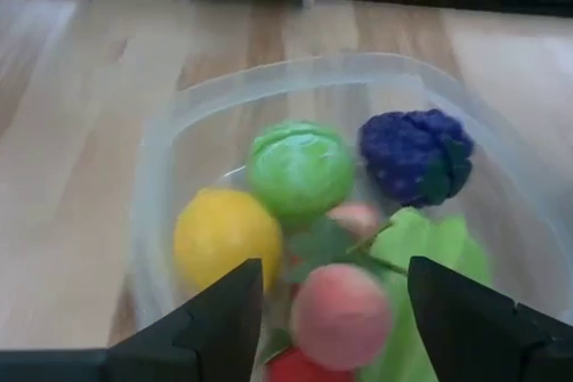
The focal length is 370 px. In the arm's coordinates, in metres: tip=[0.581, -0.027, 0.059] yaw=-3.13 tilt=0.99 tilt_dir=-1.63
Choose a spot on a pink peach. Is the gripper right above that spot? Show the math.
Pink peach: at (339, 316)
Spot straight below the gripper: (329, 291)
Error right in the picture ≈ 0.003 m
Error up in the picture ≈ -0.008 m
Picture right, in the arm's axes = (cos(yaw), sin(yaw)) = (cos(-3.13), sin(-3.13)) = (-1.000, -0.012)
Picture up, in the arm's axes = (-sin(yaw), cos(yaw)) = (0.012, -1.000)
Move = error right × picture right + error up × picture up = 0.003 × (-1.000, -0.012) + (-0.008) × (0.012, -1.000) = (-0.003, 0.008) m
Goal = tip + move = (0.581, -0.027) + (-0.003, 0.008) = (0.578, -0.019) m
Distance to move = √((-0.003)² + 0.008²) = 0.009 m
Lined up (within 0.02 m)? 0.009 < 0.02, so yes
